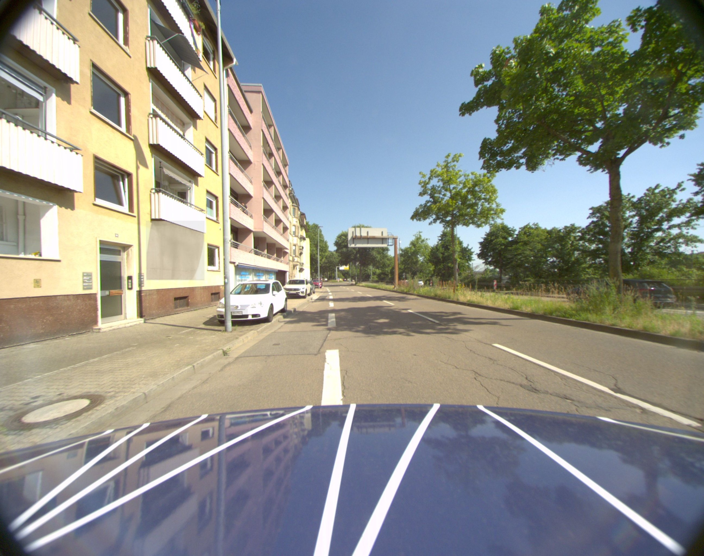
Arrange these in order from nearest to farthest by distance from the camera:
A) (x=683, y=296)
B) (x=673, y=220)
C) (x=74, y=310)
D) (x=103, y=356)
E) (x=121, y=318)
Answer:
(x=103, y=356) → (x=74, y=310) → (x=121, y=318) → (x=683, y=296) → (x=673, y=220)

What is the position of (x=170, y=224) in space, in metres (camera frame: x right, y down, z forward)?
(-7.14, -2.19, 9.66)

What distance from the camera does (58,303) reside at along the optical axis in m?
6.20

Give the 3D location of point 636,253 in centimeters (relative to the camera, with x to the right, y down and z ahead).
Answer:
(2208, -212, 1931)

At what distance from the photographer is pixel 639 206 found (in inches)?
752

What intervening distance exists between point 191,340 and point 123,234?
14.8ft

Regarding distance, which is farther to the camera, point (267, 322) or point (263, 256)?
point (263, 256)

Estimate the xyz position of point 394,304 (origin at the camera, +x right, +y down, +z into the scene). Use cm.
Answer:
(271, 155, 1618)

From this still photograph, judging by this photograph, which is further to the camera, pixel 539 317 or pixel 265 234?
pixel 265 234

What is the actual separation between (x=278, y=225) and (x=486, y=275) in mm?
33670

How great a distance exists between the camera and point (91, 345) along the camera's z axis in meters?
6.18

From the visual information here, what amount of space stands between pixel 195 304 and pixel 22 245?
6.01 metres

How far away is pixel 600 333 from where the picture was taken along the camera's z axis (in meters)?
6.38

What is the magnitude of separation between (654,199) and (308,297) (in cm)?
2775

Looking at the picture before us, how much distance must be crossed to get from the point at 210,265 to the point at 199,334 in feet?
29.4

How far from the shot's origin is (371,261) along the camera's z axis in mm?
53408

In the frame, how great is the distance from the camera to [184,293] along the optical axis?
1112cm

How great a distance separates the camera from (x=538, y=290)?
23.6 meters

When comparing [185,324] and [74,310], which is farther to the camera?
[185,324]

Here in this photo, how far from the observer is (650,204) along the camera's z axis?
59.0ft

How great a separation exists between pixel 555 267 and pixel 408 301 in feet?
64.7

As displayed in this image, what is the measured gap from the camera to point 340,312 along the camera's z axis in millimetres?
12360

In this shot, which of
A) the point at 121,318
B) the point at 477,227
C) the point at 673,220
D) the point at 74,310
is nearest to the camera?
the point at 74,310
